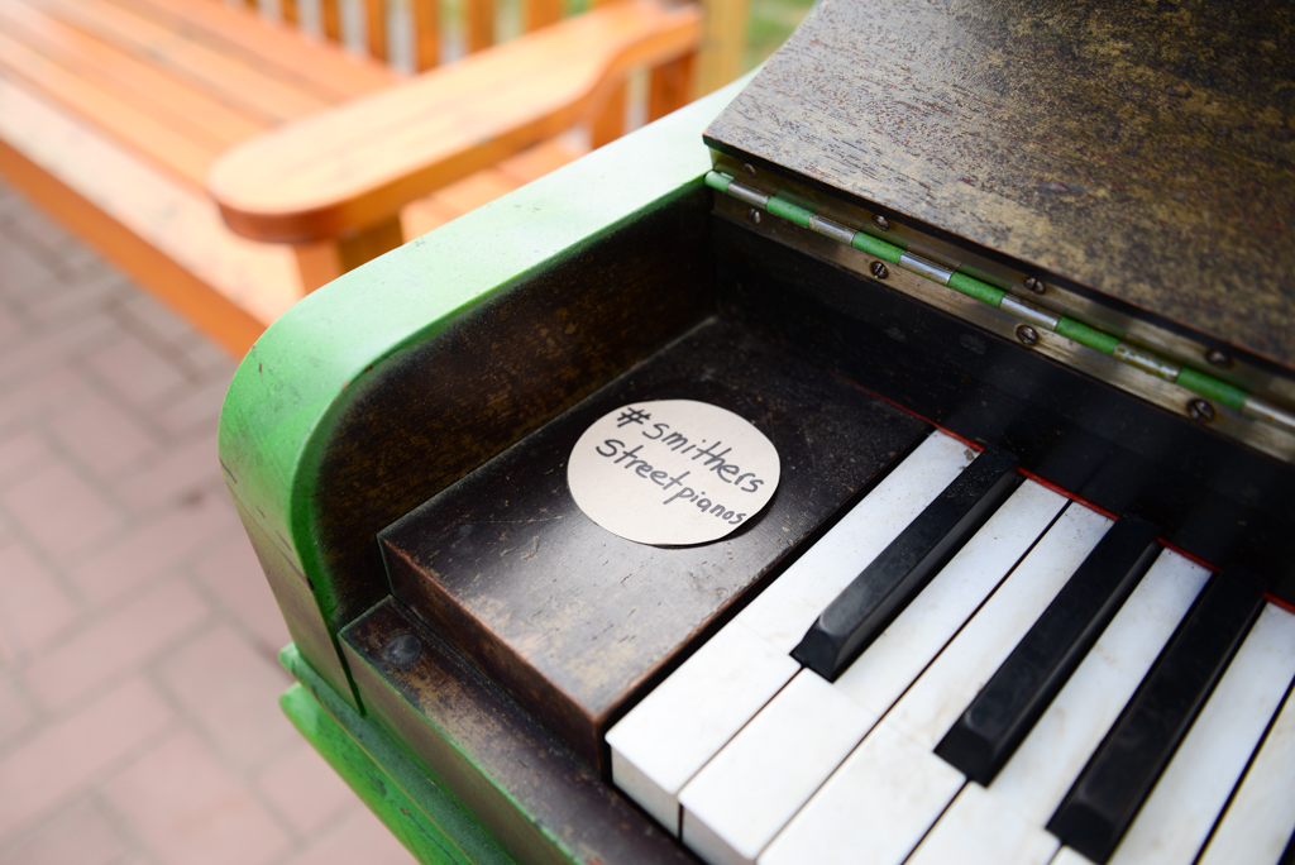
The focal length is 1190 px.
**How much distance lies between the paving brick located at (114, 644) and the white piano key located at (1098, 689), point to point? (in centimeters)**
approx 62.1 centimeters

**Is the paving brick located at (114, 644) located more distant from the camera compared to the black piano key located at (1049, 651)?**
Yes

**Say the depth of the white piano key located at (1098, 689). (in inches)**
Close to 13.1 inches.

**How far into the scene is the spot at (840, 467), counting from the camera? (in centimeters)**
Maybe 38.9 centimeters.

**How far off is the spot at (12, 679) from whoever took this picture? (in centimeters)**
The depth is 72.1 centimeters.

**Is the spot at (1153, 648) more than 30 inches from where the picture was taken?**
No

